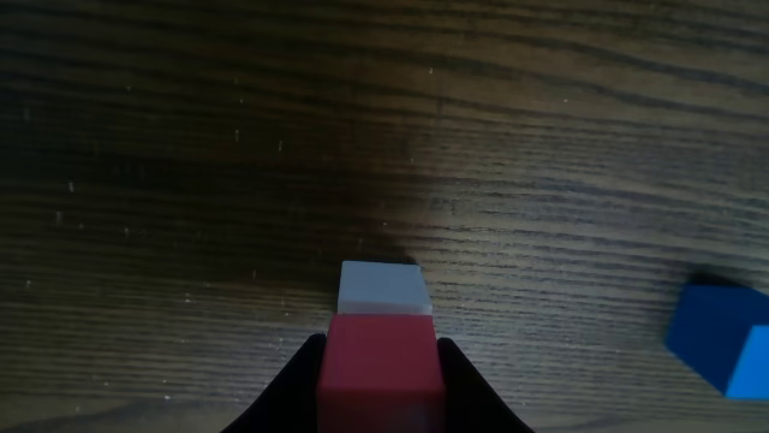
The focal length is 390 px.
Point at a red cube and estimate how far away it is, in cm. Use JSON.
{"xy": [380, 383], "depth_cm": 7.6}
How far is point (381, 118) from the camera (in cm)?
11.6
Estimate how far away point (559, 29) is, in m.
0.111
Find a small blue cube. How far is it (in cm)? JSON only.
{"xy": [719, 326], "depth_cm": 12.3}
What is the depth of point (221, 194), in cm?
12.1
